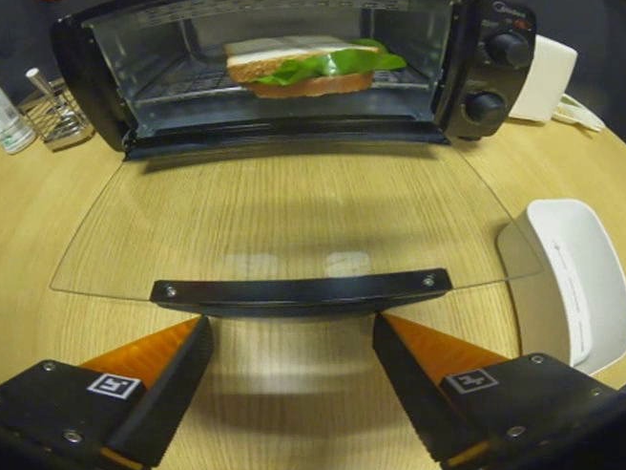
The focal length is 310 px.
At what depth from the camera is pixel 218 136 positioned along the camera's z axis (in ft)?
0.823

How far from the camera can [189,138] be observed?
250mm

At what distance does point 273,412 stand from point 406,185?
0.219m

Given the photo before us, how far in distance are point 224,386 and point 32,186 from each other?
0.354 metres

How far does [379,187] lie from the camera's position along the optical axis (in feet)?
0.837

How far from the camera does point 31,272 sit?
0.191 metres

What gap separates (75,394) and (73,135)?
1.321ft

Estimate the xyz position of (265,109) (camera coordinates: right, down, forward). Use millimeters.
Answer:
(-42, -131, 261)

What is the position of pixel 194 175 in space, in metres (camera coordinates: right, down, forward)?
(-0.108, -0.062, 0.265)

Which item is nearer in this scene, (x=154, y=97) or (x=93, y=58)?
(x=93, y=58)

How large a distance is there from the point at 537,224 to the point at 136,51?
0.366 meters

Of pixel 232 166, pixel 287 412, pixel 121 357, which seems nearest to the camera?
pixel 121 357

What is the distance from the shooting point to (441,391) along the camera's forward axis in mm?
78

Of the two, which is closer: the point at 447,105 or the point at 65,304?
the point at 65,304

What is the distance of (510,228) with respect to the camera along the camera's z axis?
0.624 ft

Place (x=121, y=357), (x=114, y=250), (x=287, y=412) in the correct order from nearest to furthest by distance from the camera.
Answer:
(x=121, y=357) → (x=287, y=412) → (x=114, y=250)

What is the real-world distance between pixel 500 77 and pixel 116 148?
351mm

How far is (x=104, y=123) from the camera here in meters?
0.214

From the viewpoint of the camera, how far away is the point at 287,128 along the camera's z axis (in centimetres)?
25.1

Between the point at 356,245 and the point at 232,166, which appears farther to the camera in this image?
the point at 232,166

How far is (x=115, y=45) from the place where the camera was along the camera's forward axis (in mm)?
174

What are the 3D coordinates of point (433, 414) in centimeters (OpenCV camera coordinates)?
(3.8, 6.3, 7.5)

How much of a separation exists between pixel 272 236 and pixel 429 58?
0.222 meters
